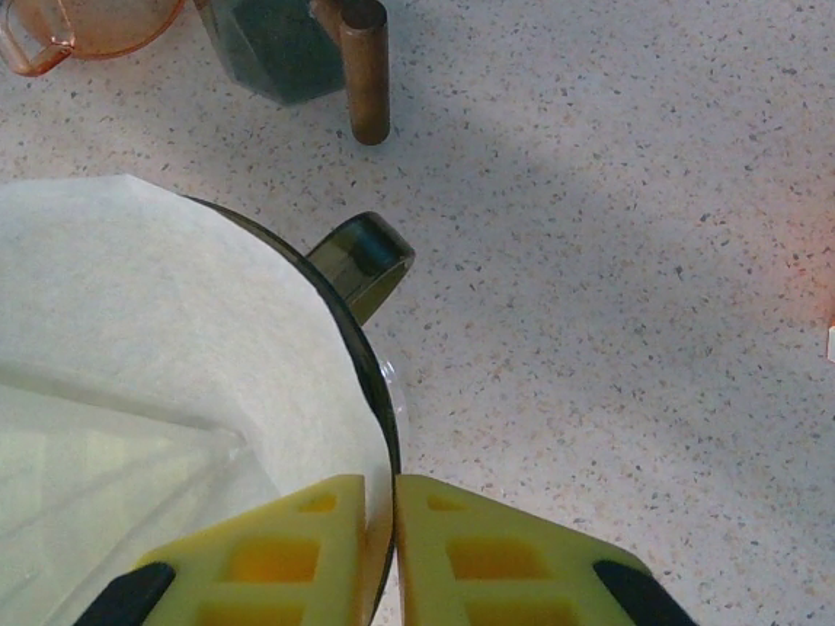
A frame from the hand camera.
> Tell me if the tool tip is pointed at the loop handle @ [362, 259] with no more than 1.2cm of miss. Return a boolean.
false
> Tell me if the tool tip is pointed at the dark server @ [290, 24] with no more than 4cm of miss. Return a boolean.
false
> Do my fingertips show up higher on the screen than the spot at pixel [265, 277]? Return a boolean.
false
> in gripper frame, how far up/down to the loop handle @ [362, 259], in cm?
up by 2.5cm
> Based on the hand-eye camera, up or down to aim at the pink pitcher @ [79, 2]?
up
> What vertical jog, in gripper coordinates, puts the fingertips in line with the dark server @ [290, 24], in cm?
up by 6.7cm
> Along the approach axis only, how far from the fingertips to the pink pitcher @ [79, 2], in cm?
about 30.2cm
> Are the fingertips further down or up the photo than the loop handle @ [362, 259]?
down
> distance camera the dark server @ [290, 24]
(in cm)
about 25.2cm
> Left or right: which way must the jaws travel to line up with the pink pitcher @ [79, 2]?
left
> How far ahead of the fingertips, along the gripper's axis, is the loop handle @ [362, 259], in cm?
about 4.1cm
